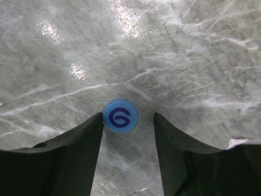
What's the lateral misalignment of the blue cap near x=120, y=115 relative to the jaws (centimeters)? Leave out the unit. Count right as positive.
-0.7
